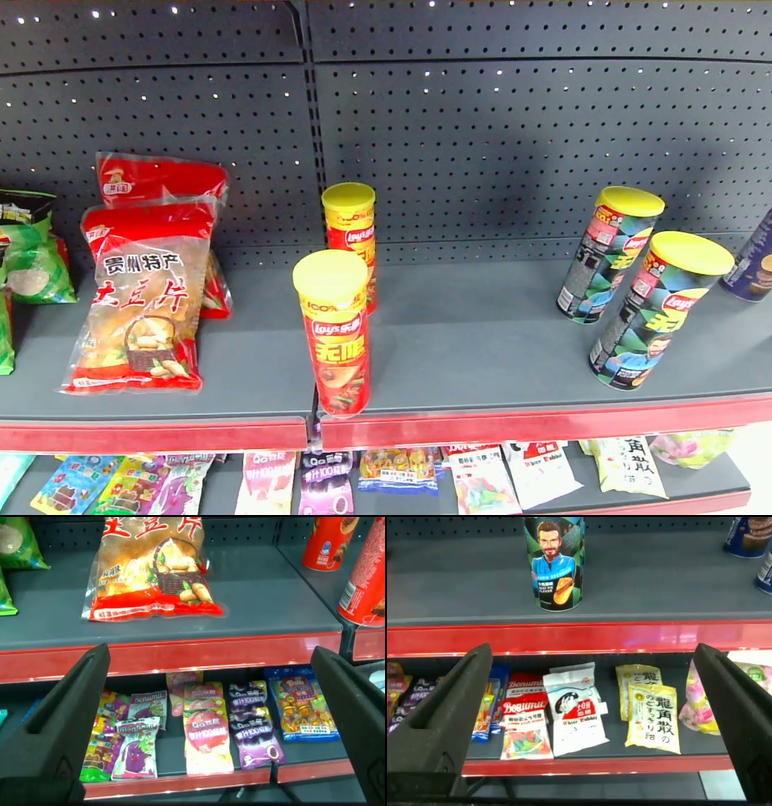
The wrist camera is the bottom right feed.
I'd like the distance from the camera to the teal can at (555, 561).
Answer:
294mm
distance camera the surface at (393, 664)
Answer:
808mm
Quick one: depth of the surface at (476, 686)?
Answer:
107mm
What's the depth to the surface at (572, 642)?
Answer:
338mm
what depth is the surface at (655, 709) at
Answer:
702mm
